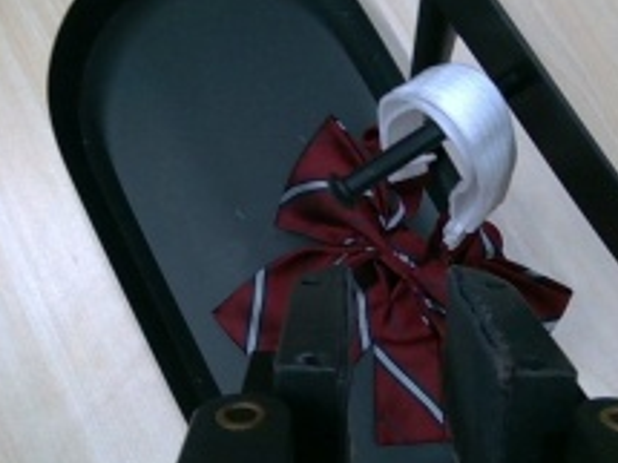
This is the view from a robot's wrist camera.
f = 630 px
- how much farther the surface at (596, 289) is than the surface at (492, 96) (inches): 6.5
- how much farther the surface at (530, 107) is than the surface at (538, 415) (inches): 2.1
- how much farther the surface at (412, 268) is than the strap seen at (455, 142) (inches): 5.4
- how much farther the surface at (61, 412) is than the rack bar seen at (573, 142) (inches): 7.4
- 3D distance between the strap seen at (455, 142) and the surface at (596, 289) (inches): 8.0
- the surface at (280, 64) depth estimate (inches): 12.5
